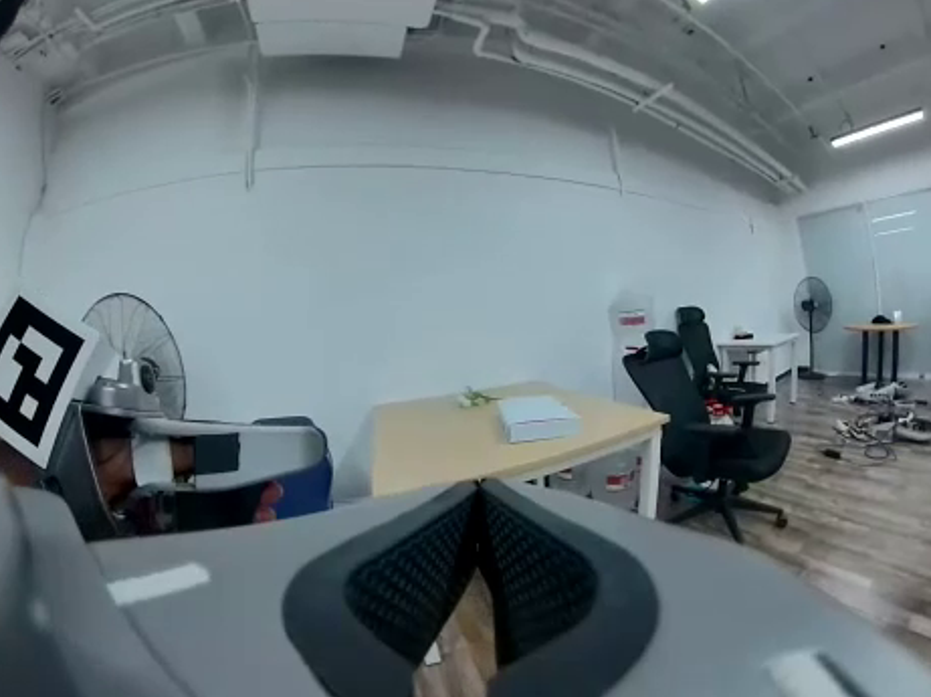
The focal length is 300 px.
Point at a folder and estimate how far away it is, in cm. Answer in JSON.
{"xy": [536, 417], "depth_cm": 98.9}
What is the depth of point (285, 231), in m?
1.46
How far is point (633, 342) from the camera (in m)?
1.99
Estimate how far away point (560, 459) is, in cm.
84.1
